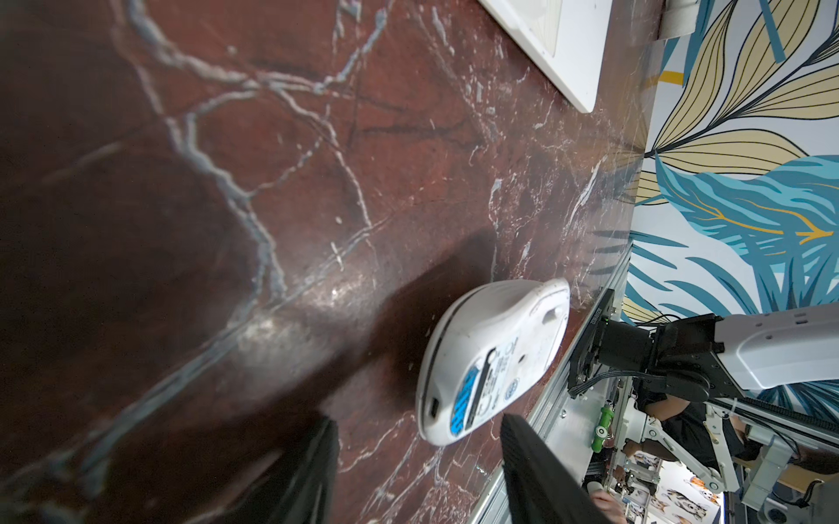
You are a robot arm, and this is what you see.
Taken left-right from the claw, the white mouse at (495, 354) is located 1.2 inches to the right.
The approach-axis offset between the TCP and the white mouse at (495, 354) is 1.0 inches.
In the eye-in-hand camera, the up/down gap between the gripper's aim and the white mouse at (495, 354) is 0.2 inches up.
